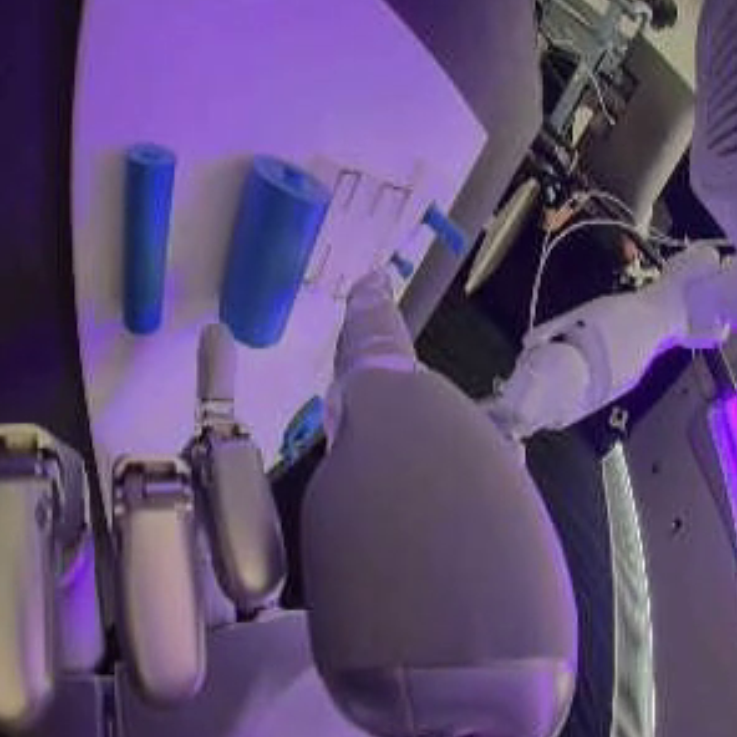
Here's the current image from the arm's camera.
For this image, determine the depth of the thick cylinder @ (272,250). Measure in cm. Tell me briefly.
12 cm from the camera.
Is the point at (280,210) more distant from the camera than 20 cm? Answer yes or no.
no
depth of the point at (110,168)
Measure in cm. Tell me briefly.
Roughly 7 cm.
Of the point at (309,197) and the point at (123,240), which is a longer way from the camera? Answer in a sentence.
I'd go with the point at (309,197).
